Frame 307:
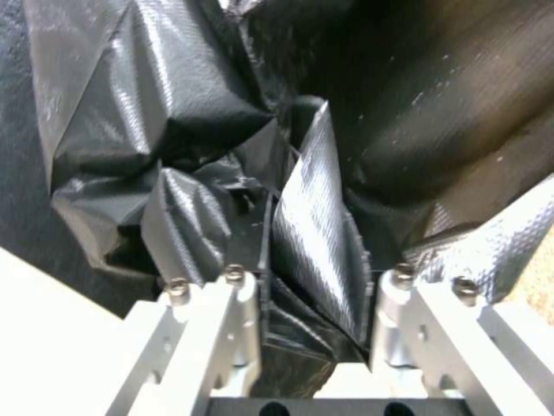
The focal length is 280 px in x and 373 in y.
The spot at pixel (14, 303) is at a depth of 18.7 centimetres.
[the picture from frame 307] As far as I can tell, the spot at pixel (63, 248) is 17.1 centimetres from the camera.
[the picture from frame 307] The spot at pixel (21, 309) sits 19.0 centimetres from the camera.
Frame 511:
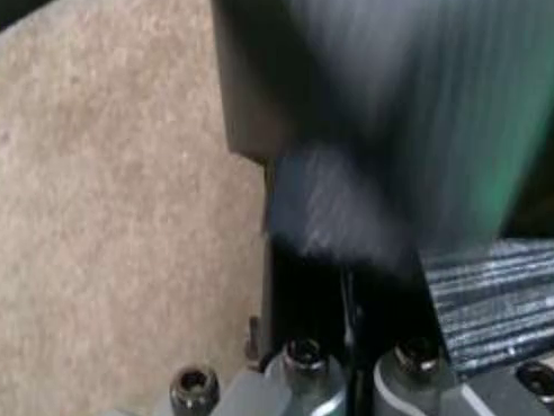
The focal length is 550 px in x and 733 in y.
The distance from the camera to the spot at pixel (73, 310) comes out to 42.3 centimetres.
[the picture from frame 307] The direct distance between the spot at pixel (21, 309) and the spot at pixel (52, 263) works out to 5.0 centimetres.
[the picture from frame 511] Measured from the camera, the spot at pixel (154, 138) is 46.0 centimetres away.
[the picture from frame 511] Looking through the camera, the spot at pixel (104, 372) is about 39.8 centimetres away.
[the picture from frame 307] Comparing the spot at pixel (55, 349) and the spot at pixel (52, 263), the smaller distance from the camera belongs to the spot at pixel (52, 263).
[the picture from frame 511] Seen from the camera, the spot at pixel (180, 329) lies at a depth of 39.3 centimetres.
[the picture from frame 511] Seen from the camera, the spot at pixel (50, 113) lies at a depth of 50.4 centimetres.
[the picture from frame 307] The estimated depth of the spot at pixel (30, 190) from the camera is 16.0 centimetres.
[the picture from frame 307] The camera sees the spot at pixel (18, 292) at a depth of 18.7 centimetres.
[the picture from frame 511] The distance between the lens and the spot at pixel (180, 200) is 43.1 centimetres.
